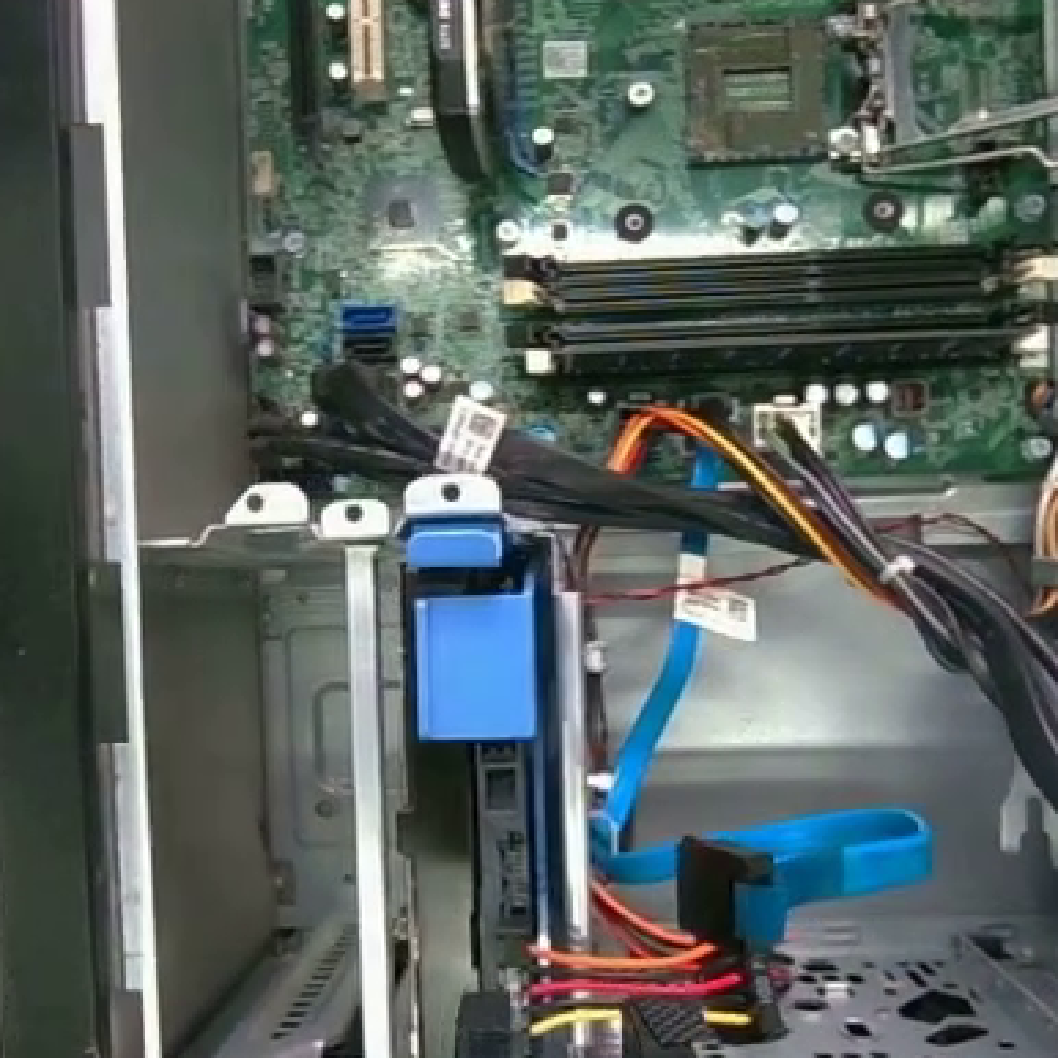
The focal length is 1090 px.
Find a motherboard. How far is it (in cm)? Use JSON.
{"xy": [568, 187], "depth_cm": 33.3}
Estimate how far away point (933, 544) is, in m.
0.335
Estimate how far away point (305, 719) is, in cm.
35.5
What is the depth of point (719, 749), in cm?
35.4
